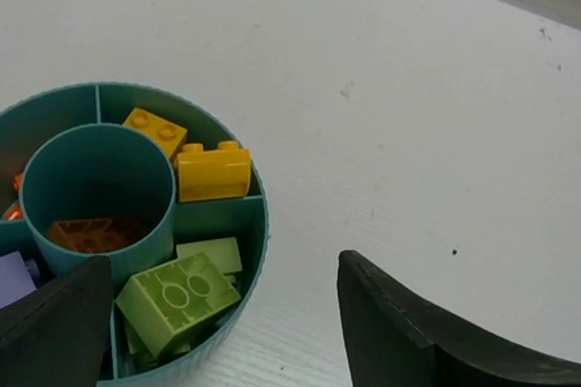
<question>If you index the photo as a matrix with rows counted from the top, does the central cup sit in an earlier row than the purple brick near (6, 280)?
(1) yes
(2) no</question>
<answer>(1)</answer>
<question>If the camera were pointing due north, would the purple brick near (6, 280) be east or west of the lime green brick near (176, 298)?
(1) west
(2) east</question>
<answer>(1)</answer>
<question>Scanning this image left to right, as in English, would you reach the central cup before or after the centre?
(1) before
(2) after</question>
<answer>(1)</answer>
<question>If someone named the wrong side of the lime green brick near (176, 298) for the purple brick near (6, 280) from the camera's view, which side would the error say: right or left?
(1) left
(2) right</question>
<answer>(2)</answer>
